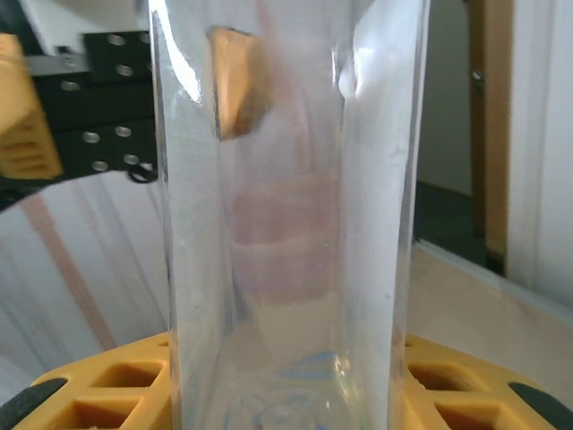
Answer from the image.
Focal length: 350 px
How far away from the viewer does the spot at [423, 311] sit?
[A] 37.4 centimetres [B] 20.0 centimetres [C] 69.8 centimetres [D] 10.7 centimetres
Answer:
C
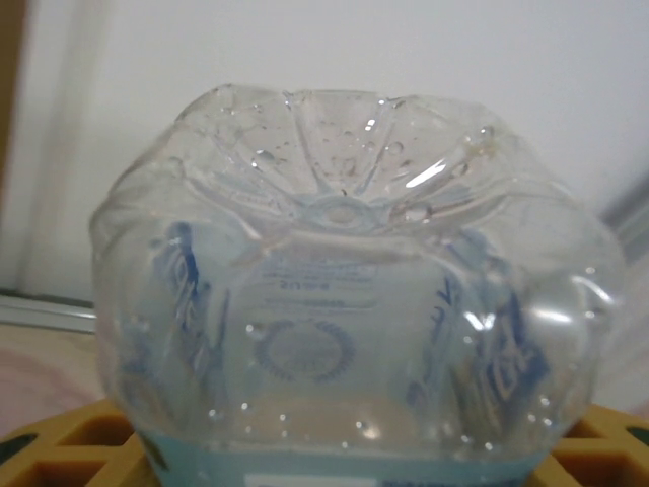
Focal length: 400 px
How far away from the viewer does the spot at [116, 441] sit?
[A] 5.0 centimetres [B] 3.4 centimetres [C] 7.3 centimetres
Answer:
C
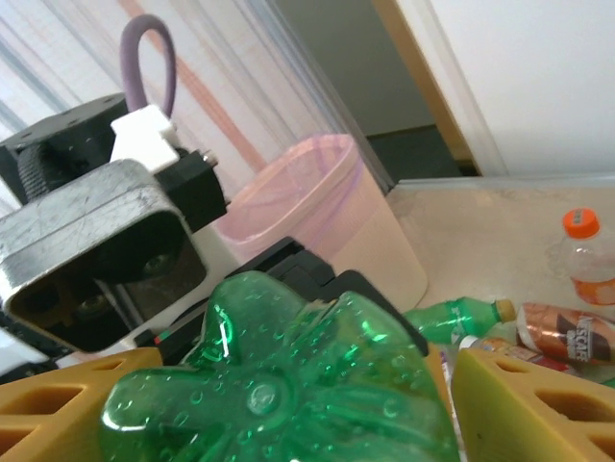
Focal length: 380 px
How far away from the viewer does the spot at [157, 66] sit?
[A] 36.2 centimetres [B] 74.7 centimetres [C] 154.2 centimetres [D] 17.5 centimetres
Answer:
B
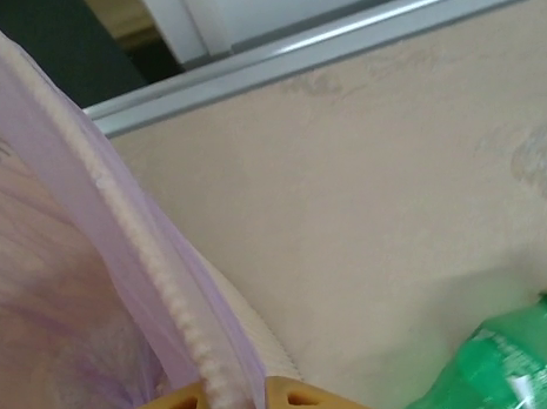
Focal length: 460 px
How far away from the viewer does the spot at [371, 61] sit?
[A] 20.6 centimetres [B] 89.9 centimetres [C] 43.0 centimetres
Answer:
C
